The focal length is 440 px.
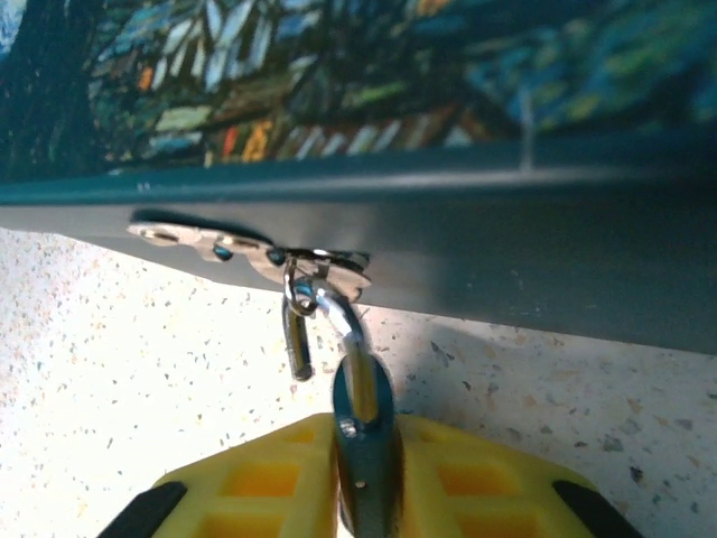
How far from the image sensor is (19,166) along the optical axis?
6.4cm

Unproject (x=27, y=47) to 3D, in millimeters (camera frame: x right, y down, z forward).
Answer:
(-59, -40, 77)

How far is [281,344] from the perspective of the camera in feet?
0.41

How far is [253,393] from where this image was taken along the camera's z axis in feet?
0.42

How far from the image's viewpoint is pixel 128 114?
0.165 feet

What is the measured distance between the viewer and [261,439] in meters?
0.08

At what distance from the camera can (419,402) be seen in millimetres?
100

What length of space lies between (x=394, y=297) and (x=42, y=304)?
0.20 meters

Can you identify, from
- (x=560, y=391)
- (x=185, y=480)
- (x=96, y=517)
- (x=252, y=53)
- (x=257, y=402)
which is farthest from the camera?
(x=96, y=517)

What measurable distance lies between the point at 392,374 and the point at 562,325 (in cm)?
4.2

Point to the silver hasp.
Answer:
(241, 249)

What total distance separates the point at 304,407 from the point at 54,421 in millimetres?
130

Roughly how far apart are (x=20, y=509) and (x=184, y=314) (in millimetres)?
111

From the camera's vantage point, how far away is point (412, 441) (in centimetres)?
7.7

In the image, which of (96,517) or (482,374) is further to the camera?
(96,517)

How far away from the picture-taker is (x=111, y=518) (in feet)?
0.47

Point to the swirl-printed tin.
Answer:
(448, 213)

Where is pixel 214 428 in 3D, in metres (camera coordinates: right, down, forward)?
(-0.044, 0.047, 0.131)

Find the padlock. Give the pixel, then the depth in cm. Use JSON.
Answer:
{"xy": [364, 443], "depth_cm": 7.0}
